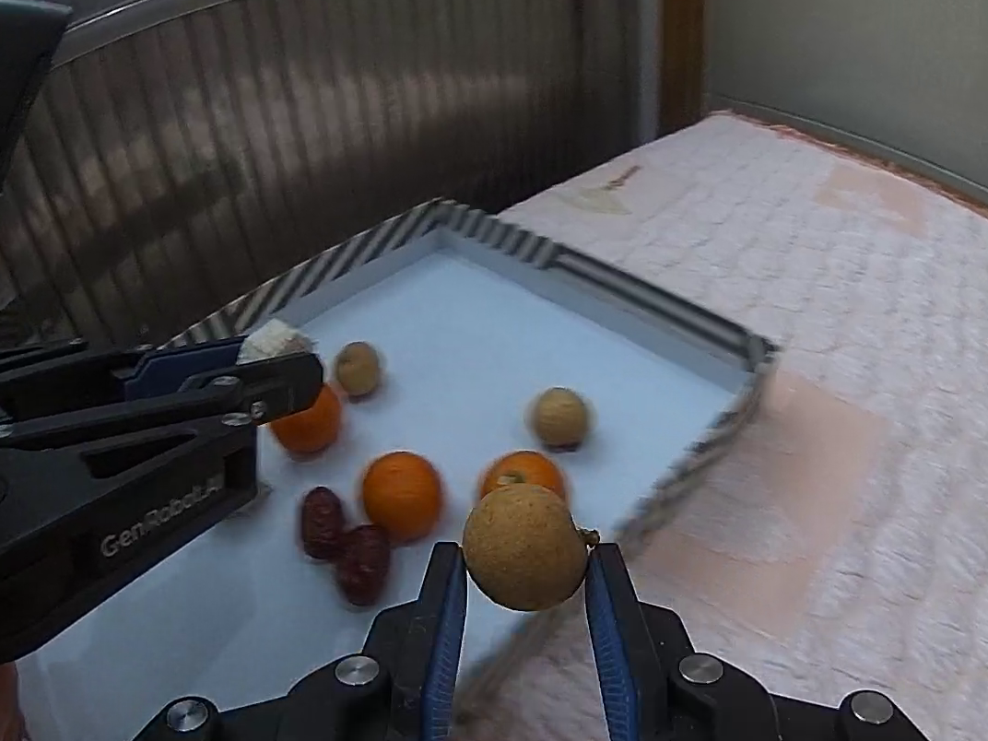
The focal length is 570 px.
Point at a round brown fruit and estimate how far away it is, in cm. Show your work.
Pixel: (523, 543)
Edge pixels: (490, 493), (556, 604)
Size in the image = sqrt((556 - 490)^2 + (604 - 493)^2) = 129 px
Physical size ≈ 2.6 cm
Distance = focal length * physical size / size in the image = 570 * 2.6 / 129 = 11.5 cm
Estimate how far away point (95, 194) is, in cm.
27.5
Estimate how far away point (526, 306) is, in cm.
29.8
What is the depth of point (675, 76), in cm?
65.5
